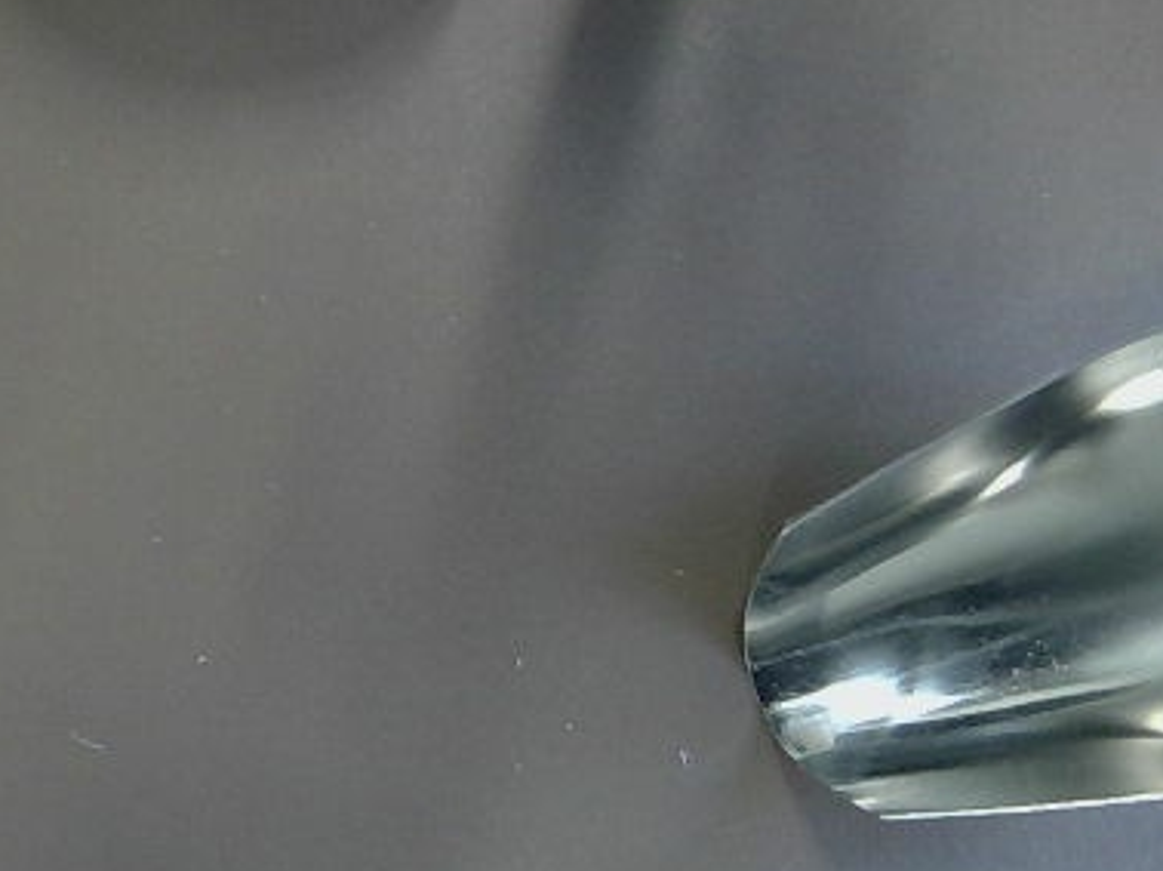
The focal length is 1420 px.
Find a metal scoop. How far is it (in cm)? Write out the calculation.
Location: (1121, 589)
Opposite edges: (1058, 380), (1097, 803)
Size in pixels = √((1097 − 1058)² + (803 − 380)²) = 425 px
Physical size ≈ 9.4 cm
Distance = focal length × physical size / size in pixels = 1420 × 9.4 / 425 = 31.4 cm
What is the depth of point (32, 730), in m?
0.34
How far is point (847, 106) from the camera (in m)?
0.35
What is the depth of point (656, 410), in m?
0.34
